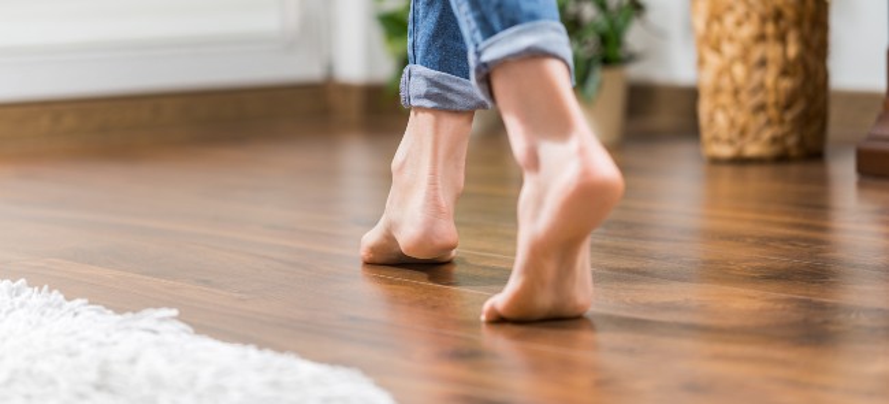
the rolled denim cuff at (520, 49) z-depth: 2.40 metres
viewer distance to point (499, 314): 2.54 metres
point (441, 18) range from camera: 2.82 metres
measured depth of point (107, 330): 2.42 metres
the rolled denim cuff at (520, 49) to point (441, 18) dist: 0.44 metres
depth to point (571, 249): 2.49 metres
